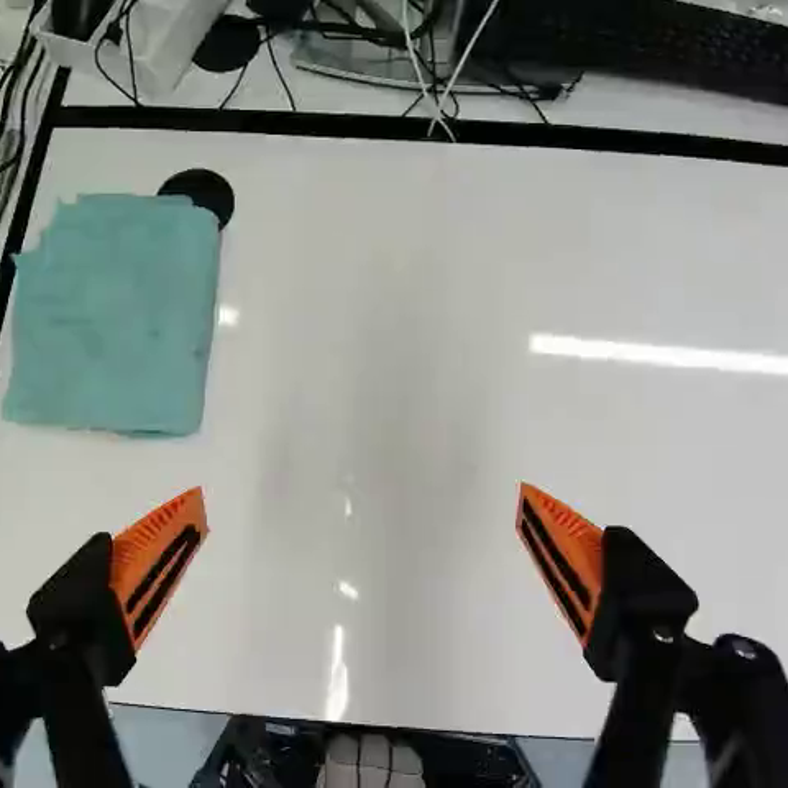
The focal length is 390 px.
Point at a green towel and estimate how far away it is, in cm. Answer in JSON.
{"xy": [117, 286], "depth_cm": 39.6}
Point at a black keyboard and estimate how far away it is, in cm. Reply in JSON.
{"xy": [649, 40], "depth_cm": 43.4}
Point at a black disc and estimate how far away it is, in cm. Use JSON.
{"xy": [210, 192], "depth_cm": 43.2}
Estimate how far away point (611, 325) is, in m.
0.399
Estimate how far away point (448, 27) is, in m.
0.400
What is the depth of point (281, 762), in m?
0.701
